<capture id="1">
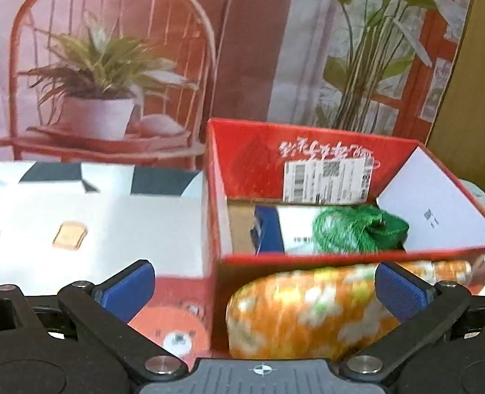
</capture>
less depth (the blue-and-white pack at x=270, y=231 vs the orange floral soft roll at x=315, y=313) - The orange floral soft roll.
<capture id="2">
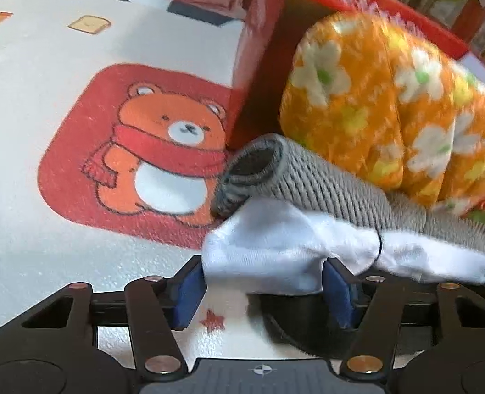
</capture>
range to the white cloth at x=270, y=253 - 15 cm.
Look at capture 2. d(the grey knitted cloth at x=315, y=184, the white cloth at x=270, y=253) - 4 cm.
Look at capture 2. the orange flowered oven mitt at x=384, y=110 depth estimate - 16 cm.
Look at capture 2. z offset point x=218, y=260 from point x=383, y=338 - 8 cm.
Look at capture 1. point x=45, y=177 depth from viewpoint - 48 cm.
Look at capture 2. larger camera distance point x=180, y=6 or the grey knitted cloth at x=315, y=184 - Point x=180, y=6.
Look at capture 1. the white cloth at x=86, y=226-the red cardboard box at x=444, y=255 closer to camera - The red cardboard box.
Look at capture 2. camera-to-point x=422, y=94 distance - 15 cm.
